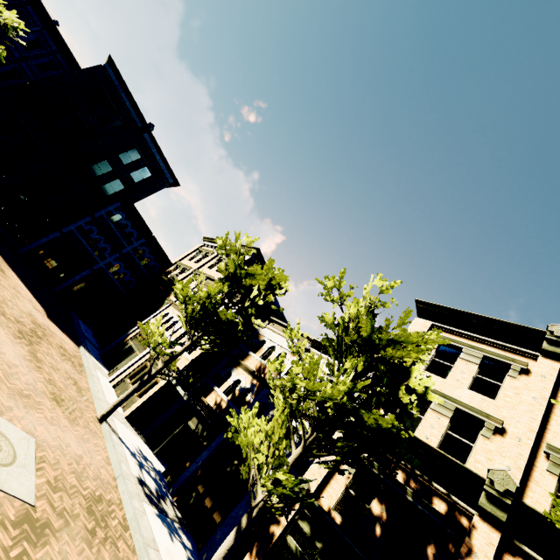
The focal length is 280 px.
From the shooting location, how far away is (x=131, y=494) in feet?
28.9

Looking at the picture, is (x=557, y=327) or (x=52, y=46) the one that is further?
(x=52, y=46)

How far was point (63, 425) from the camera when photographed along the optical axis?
859 centimetres

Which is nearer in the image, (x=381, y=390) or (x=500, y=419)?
(x=381, y=390)

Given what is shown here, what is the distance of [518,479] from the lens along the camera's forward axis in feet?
29.3

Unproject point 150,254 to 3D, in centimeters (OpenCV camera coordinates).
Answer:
(-1373, -273, 2958)

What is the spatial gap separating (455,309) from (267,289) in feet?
32.1

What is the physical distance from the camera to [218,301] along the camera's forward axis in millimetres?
13562

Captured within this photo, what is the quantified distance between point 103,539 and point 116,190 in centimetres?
2809

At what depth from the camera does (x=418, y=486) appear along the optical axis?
9828mm

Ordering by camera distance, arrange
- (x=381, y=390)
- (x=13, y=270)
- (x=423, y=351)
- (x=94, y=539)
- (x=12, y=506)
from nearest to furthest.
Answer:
(x=12, y=506) → (x=94, y=539) → (x=423, y=351) → (x=381, y=390) → (x=13, y=270)

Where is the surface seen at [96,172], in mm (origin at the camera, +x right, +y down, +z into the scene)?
(-16991, -9935, 25953)

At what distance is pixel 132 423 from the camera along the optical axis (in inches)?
575

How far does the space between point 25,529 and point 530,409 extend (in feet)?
48.1

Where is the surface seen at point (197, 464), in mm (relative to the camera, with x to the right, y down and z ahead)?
(-3682, 8202, 12469)

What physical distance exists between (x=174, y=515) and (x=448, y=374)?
12.6m

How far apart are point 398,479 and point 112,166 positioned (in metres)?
31.4

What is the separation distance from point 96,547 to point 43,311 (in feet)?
48.8

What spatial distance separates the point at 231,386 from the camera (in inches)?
624

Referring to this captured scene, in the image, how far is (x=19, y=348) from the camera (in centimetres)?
988

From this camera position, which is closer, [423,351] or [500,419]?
[423,351]

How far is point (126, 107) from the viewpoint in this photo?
26266 millimetres

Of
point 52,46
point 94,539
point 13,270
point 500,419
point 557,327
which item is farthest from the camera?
point 52,46
